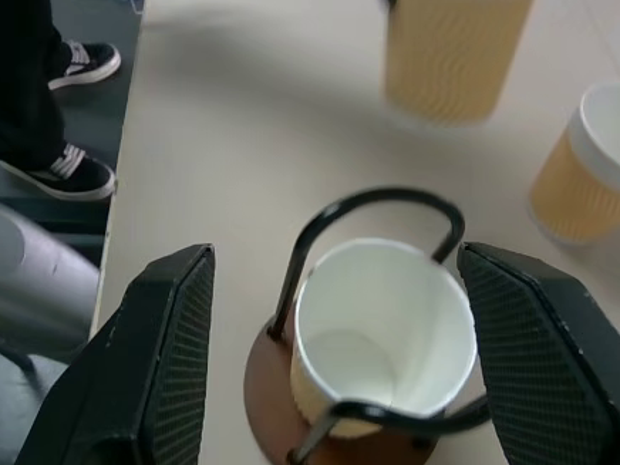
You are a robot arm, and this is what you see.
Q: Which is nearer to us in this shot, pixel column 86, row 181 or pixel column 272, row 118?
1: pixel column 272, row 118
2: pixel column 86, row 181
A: 1
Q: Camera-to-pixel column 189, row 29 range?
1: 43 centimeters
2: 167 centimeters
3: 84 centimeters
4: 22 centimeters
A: 1
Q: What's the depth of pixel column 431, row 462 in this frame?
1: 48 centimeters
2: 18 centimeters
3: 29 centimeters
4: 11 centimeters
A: 3
